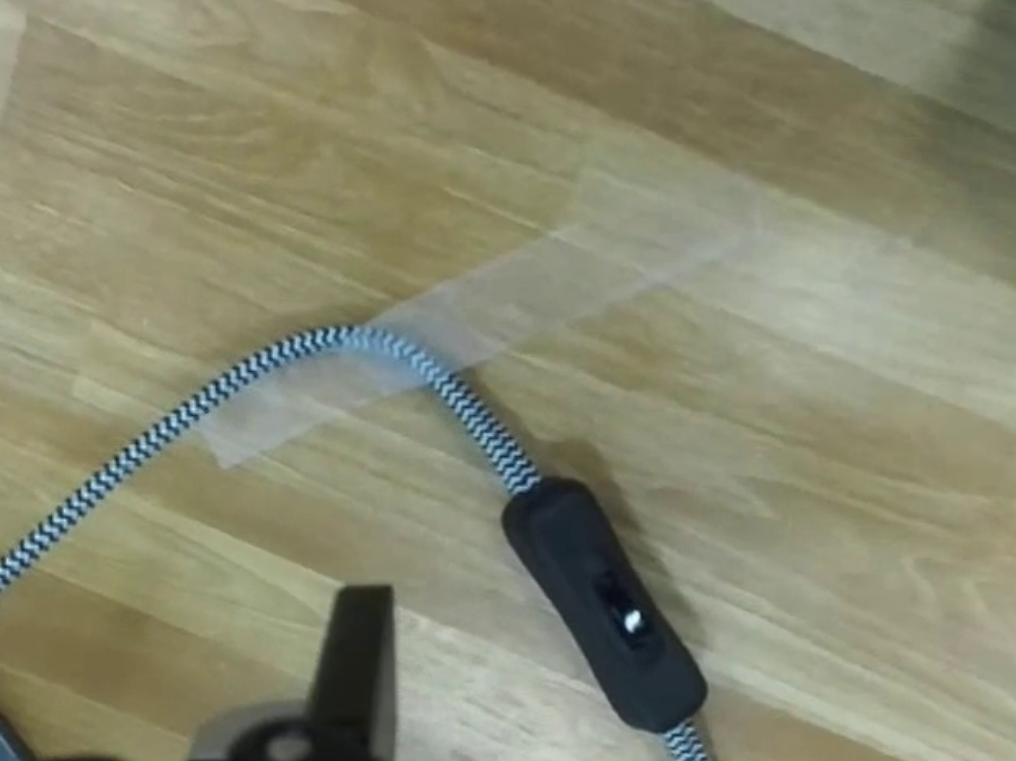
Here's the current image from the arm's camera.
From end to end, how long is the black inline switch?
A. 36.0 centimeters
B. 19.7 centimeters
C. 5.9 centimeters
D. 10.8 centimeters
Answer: C
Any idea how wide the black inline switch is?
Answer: 1.8 centimeters
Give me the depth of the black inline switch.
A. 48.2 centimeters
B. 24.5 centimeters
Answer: B
